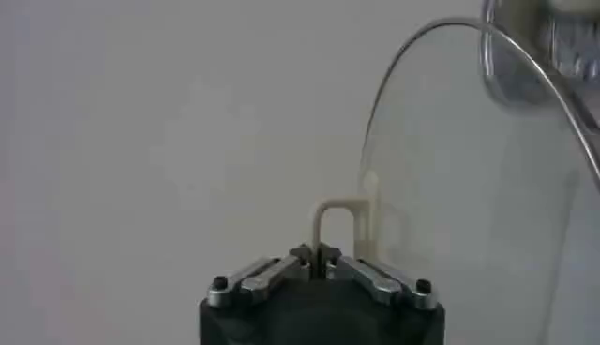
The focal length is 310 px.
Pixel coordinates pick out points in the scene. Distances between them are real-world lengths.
<question>How far is the point at 247,200 away from the point at 67,230? Use a full sentence.</question>
<answer>The distance separating the point at 247,200 and the point at 67,230 is roughly 265 millimeters.</answer>
<question>i need the depth for the point at 303,106
Use a full sentence.</question>
<answer>From the viewpoint of this photo, the point at 303,106 is 450 millimeters away.</answer>
<question>how far away is the point at 111,202 from the camera in this shot
Use a full sentence.</question>
<answer>In camera coordinates, the point at 111,202 has a depth of 447 millimeters.</answer>
